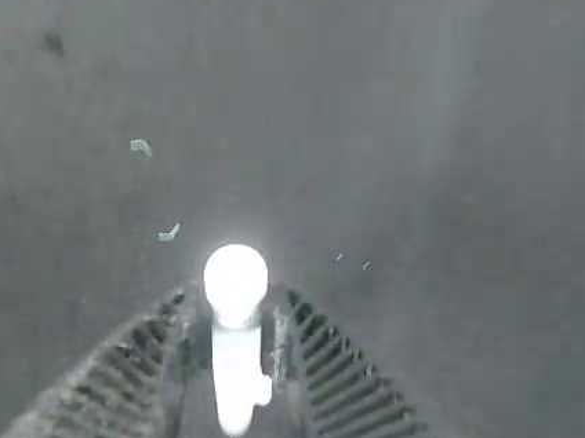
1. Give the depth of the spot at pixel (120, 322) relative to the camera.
The spot at pixel (120, 322) sits about 9.3 inches away.
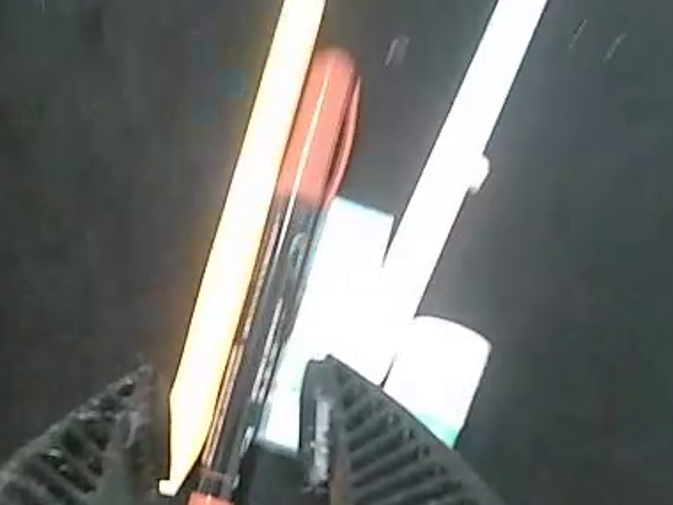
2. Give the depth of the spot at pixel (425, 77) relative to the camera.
The spot at pixel (425, 77) sits about 8.9 inches away.
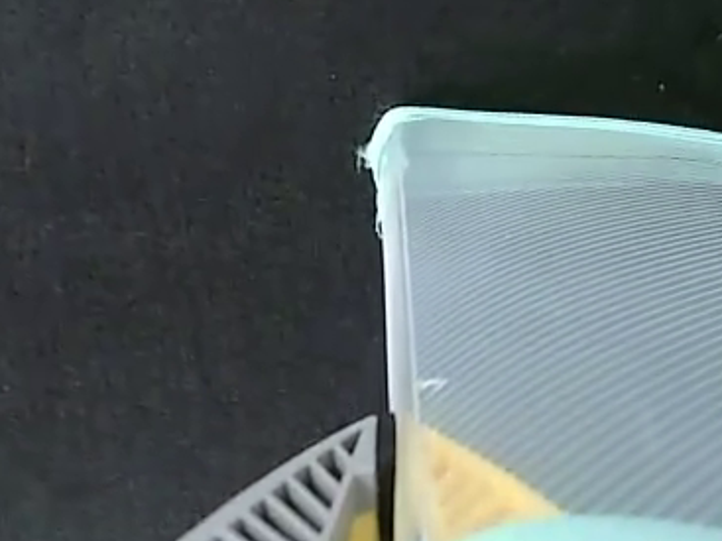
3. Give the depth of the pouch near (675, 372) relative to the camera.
The pouch near (675, 372) sits about 8.3 inches away.
